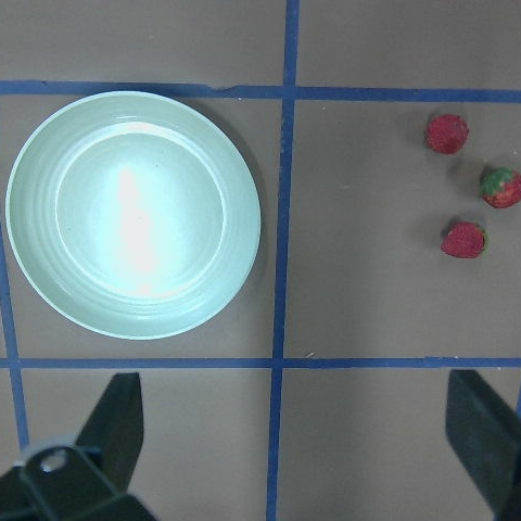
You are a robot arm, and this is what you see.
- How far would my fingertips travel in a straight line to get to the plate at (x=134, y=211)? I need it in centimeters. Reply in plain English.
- About 28.5 cm from the plate.
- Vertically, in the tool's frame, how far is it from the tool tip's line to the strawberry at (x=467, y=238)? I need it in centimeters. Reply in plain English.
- Nudge it 0.3 cm up.
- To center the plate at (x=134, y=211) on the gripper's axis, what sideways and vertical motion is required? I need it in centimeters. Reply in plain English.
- It's 11.7 cm left and 2.4 cm up in the gripper's frame.
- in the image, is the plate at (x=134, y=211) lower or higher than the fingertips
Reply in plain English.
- In the image, the plate at (x=134, y=211) appears higher than the fingertips.
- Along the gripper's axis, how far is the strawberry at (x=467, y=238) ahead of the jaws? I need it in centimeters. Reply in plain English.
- 25.9 cm from the fingertips.
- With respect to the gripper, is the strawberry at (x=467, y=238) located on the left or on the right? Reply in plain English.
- Right, no doubt.
